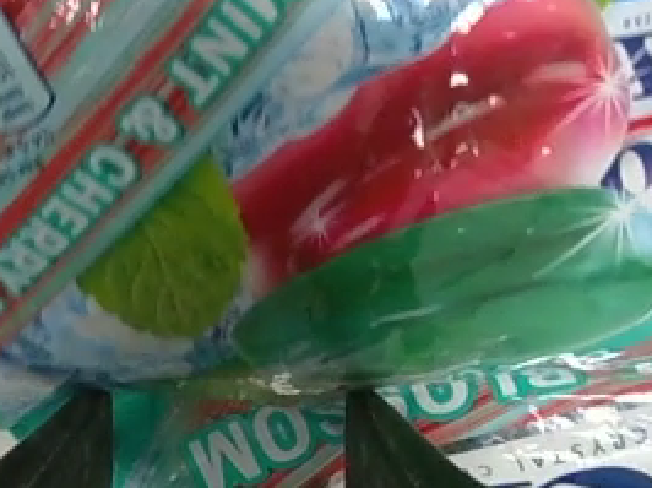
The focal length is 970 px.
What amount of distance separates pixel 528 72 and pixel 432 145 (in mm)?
12

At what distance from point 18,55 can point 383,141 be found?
3.9 centimetres

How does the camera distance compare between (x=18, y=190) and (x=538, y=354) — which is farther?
(x=538, y=354)

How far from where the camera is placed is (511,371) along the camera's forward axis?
0.429ft

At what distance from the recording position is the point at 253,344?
0.378 ft

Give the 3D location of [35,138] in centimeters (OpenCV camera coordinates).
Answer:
(-3.0, -1.1, 9.6)

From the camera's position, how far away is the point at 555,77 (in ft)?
0.343

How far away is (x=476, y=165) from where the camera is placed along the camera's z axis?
0.107 m

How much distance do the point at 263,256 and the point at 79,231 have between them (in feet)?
0.068

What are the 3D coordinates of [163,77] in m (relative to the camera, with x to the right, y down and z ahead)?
(-0.016, -0.016, 0.095)

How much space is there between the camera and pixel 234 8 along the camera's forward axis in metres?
0.093

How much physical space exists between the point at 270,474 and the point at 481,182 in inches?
2.19

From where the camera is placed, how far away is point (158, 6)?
3.60 inches

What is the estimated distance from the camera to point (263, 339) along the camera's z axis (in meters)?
0.115

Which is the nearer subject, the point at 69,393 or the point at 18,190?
the point at 18,190

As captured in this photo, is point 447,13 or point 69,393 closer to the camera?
point 447,13

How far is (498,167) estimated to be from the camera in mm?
107

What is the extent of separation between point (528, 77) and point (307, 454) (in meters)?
0.062

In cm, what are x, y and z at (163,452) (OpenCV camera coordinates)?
(-2.3, 2.9, 13.4)

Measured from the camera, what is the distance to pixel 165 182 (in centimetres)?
10.2

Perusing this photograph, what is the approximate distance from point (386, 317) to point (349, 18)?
0.035 metres
